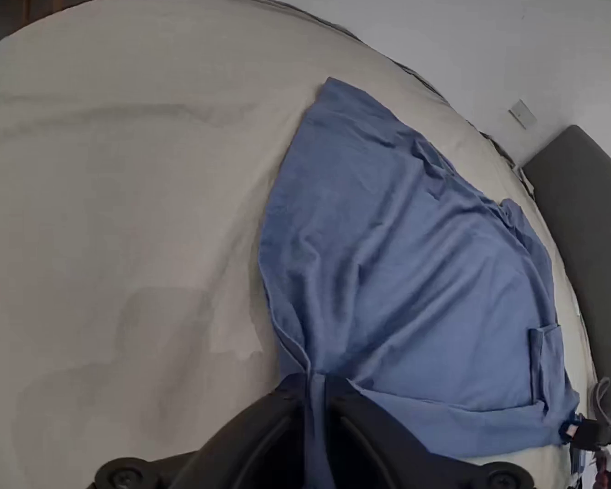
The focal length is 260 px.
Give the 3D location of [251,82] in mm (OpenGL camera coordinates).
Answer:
(-92, 270, -376)

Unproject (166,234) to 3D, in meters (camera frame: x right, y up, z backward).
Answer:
(-0.103, 0.009, -0.176)

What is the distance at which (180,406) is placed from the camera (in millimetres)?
121

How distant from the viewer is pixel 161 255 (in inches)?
6.54

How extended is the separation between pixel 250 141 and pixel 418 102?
583 millimetres

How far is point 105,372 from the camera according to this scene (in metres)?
0.114

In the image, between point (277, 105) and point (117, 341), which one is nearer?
point (117, 341)

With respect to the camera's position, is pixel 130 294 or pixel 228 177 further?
pixel 228 177

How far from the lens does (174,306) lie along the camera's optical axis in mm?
147

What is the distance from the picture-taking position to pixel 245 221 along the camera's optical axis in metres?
0.206

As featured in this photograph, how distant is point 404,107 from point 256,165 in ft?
1.526

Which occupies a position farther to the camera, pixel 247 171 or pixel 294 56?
pixel 294 56

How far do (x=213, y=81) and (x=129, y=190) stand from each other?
267 mm

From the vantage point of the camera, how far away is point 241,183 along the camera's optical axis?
0.751 ft

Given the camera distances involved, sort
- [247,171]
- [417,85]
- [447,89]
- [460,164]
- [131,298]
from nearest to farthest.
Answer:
[131,298], [247,171], [460,164], [417,85], [447,89]

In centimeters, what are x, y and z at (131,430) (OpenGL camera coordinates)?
(-10.3, -10.3, -10.1)

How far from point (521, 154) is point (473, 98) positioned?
18.95 inches

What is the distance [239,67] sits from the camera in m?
0.413

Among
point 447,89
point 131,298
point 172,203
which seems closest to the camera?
point 131,298

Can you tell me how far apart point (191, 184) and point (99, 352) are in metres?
0.152

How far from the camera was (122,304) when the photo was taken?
14.0cm

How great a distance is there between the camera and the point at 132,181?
19.5 centimetres

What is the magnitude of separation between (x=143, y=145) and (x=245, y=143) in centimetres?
10.8
